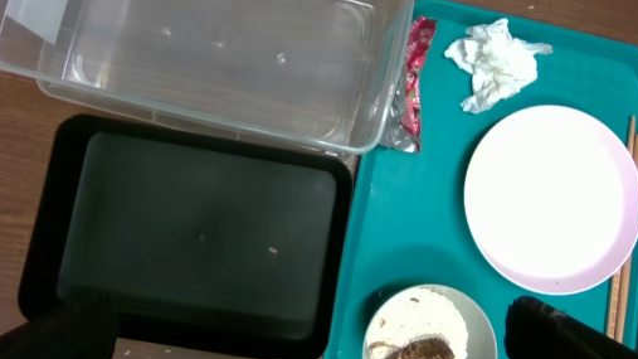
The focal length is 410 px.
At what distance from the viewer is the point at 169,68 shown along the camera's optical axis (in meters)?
0.403

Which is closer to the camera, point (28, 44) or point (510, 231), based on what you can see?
point (28, 44)

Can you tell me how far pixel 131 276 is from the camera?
390 mm

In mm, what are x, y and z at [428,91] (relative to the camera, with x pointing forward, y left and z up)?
(423, -113, 92)

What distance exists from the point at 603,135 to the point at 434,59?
0.187 m

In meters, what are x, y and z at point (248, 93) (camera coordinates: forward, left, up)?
(0.408, 0.071, 0.086)

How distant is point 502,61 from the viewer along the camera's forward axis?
403 millimetres

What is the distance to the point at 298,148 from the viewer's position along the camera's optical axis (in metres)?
0.396

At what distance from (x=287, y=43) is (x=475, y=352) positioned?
351mm

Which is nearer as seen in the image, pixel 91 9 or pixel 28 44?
pixel 28 44

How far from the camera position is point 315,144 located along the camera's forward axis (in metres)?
0.320

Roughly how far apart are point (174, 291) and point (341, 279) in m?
0.161

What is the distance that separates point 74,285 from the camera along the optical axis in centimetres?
38.5

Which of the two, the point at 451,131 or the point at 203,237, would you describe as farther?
the point at 451,131

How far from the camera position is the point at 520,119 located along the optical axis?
409 millimetres

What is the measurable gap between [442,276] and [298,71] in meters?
0.253

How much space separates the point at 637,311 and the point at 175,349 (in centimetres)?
46.2

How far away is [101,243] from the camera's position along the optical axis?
389mm

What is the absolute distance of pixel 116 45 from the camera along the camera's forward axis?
39.9 cm

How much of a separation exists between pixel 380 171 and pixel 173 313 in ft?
0.800

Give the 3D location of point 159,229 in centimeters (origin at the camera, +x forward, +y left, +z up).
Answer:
(39.4, 15.5, -4.8)
